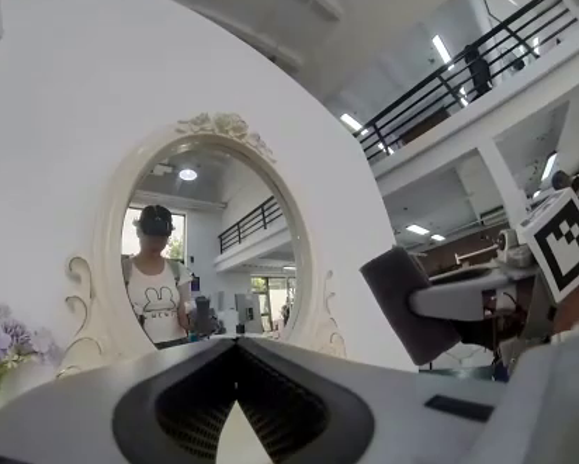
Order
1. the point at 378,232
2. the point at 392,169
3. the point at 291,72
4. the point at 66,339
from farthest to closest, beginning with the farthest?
1. the point at 291,72
2. the point at 392,169
3. the point at 378,232
4. the point at 66,339

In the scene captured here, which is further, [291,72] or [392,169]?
[291,72]

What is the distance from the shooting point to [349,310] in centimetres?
64.7

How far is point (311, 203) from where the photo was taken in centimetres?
68.9

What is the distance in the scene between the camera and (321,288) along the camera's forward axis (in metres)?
0.574

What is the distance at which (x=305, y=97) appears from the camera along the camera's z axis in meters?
1.143

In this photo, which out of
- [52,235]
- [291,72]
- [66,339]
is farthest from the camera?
[291,72]

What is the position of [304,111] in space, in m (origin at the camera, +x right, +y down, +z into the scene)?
(0.096, -0.606, 1.011)

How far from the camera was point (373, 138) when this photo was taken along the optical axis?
3.637 m

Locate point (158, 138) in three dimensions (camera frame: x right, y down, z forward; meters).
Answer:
(-0.285, -0.216, 0.389)

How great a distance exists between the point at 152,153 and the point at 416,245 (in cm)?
706.2

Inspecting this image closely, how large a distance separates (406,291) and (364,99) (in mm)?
5698

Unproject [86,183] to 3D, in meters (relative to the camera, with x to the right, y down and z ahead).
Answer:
(-0.368, -0.093, 0.272)

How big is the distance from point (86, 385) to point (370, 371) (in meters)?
0.102

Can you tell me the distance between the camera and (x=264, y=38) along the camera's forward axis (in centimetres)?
361.5

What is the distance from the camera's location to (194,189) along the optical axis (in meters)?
0.488

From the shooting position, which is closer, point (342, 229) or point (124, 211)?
point (124, 211)

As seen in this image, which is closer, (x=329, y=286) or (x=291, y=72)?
(x=329, y=286)

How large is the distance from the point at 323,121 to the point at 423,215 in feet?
15.248

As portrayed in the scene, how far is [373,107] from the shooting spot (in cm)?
485.3

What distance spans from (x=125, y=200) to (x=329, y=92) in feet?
16.943

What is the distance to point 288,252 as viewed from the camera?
62.1 centimetres

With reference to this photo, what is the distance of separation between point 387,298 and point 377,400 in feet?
0.616
